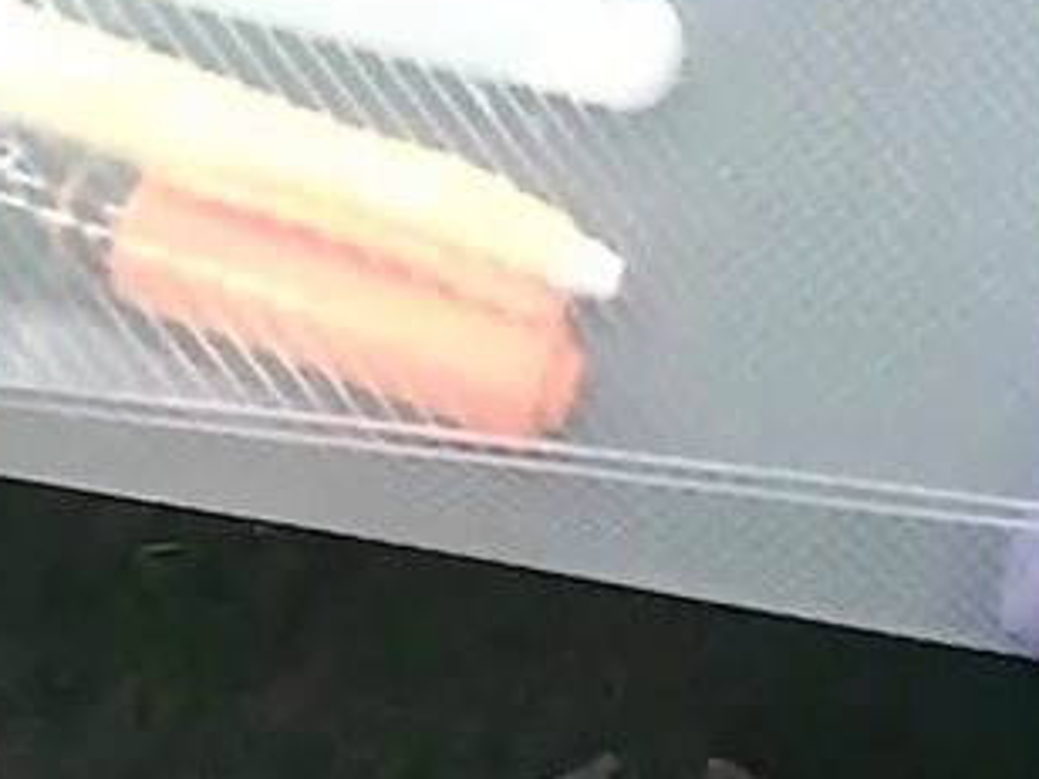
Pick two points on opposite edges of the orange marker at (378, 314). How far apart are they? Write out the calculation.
Physical size ≈ 5.0 cm
Opposite edges: (118, 222), (579, 386)
Apparent size = √((579 - 118)² + (386 - 222)²) = 489 px
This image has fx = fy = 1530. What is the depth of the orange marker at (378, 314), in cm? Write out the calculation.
Depth = focal length · physical size / apparent size = 1530 · 5.0 / 489 = 15.6 cm
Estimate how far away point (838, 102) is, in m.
0.17
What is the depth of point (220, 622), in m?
0.15
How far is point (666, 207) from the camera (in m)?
0.16
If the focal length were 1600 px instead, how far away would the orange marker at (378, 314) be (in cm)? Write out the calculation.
Depth = focal length · physical size / apparent size = 1600 · 5.0 / 489 = 16.4 cm
